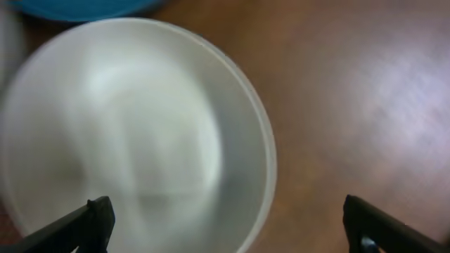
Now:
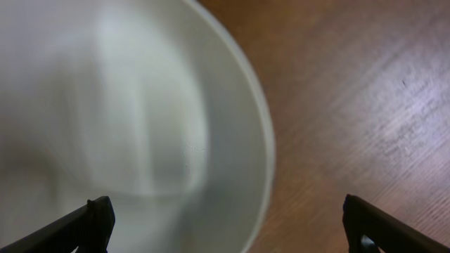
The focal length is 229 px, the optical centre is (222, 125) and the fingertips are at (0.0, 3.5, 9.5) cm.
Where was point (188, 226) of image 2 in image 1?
[211, 216]
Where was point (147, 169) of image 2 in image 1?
[169, 171]
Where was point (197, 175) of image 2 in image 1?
[214, 171]
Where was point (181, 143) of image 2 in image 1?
[196, 145]
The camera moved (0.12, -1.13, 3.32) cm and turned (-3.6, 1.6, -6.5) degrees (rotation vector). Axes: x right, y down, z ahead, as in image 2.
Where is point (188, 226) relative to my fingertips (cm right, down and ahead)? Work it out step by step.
Same point in image 1: (211, 216)
Lens distortion: small
Without the rotation = (211, 216) rotated by (3.6, -1.6, 6.5) degrees = (196, 198)
Shift in y = 198 − 226 = -28 px
Pixels from centre = 198 − 125 = 73 px
Depth = (focal length × move down − pixels from centre × move ahead) ÷ shift = (229 × (-1.13) − 73 × 3.32) ÷ (-28) = (-258.77 − 242.36) ÷ (-28) = -501.13 ÷ (-28) = 17.9 cm
Right of the camera = (x − centre x) × depth ÷ focal length = (188 − 222) × 17.9 ÷ 229 = -2.7 cm
Down from the camera = (y − centre y) × depth ÷ focal length = (226 − 125) × 17.9 ÷ 229 = 7.9 cm
From the fingertips = (right, down, depth) − fingertips = (-2.7, 7.9, 17.9) − (0.0, 3.5, 9.5) = (-2.7, 4.4, 8.4) cm
Would closing now pinch that exact spot? no
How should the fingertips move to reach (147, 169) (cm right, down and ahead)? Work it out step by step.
Same point in image 1: (169, 171)
Lens distortion: small
Without the rotation = (169, 171) rotated by (3.6, -1.6, 6.5) degrees = (159, 150)
Shift in y = 150 − 169 = -19 px
Pixels from centre = 150 − 125 = 25 px
Depth = (focal length × move down − pixels from centre × move ahead) ÷ shift = (229 × (-1.13) − 25 × 3.32) ÷ (-19) = (-258.77 − 83) ÷ (-19) = -341.77 ÷ (-19) = 18.0 cm
Right of the camera = (x − centre x) × depth ÷ focal length = (147 − 222) × 18.0 ÷ 229 = -5.9 cm
Down from the camera = (y − centre y) × depth ÷ focal length = (169 − 125) × 18.0 ÷ 229 = 3.5 cm
From the fingertips = (right, down, depth) − fingertips = (-5.9, 3.5, 18.0) − (0.0, 3.5, 9.5) = (-5.9, 0.0, 8.5) cm
Would closing now pinch that exact spot? no
